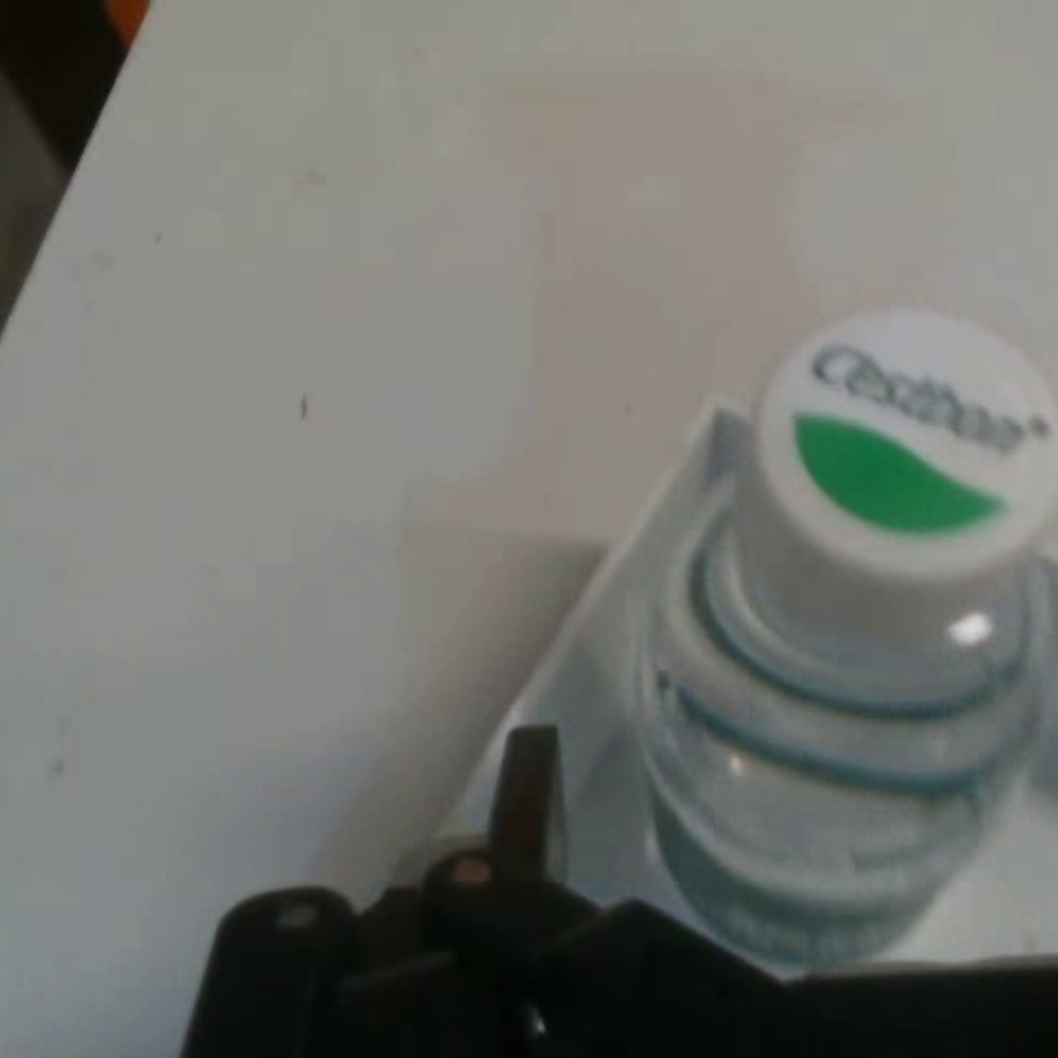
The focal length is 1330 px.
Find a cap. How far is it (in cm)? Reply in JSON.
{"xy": [900, 483], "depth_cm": 15.0}
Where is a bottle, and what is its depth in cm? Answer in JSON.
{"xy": [840, 649], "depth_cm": 16.9}
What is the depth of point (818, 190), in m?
0.385
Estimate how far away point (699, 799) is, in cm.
20.5
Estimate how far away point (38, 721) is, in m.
0.320
